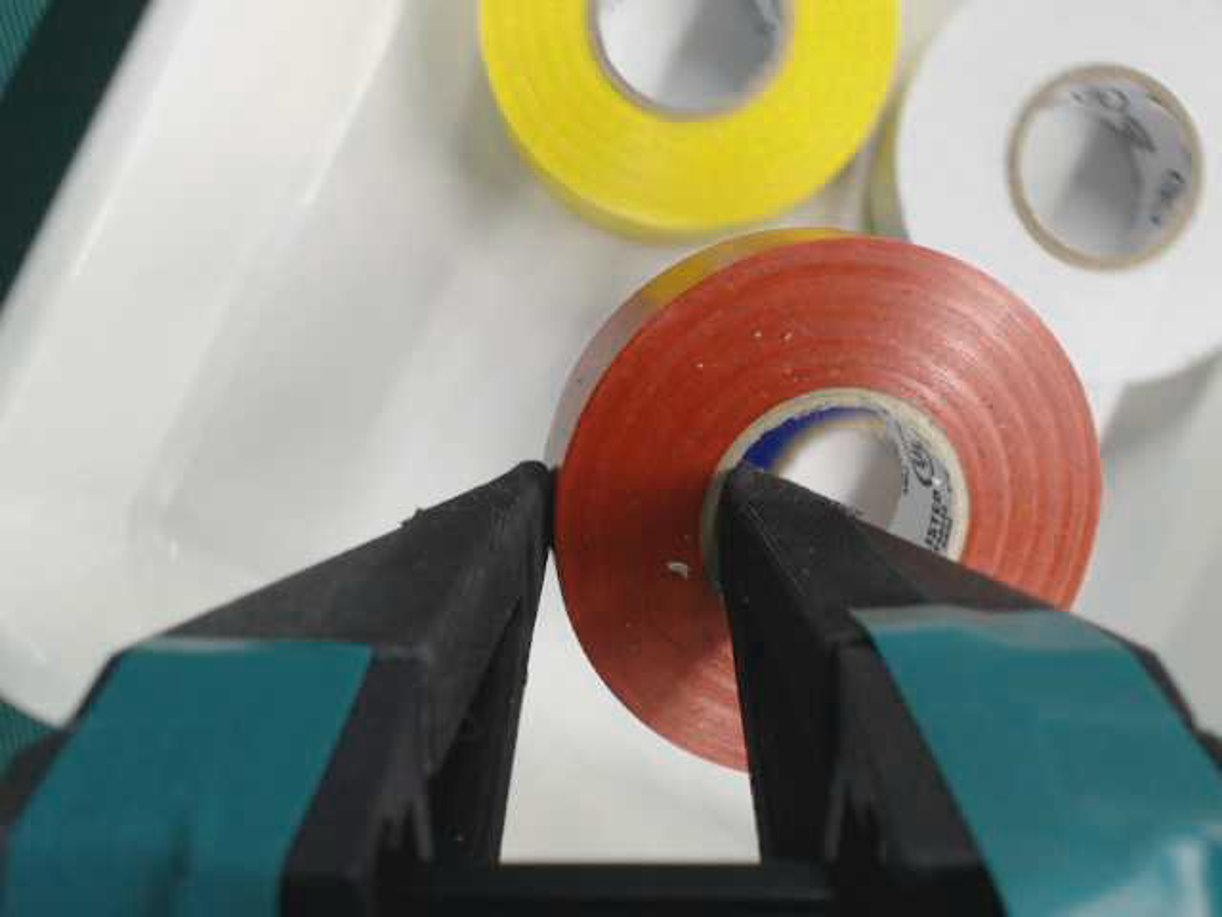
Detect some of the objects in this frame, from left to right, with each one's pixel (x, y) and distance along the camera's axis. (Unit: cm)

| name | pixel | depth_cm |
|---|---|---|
| white plastic tray | [298, 285] | 23.3 |
| yellow tape roll | [625, 161] | 21.4 |
| white tape roll | [1070, 153] | 23.3 |

